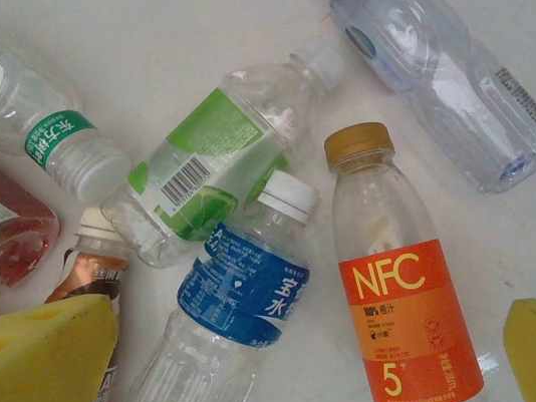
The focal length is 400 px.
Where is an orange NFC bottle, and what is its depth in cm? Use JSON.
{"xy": [421, 363], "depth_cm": 18.5}
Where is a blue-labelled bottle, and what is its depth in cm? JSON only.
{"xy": [488, 124], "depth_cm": 21.1}
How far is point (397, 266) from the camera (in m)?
0.20
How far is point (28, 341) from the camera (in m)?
0.07
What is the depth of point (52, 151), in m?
0.23
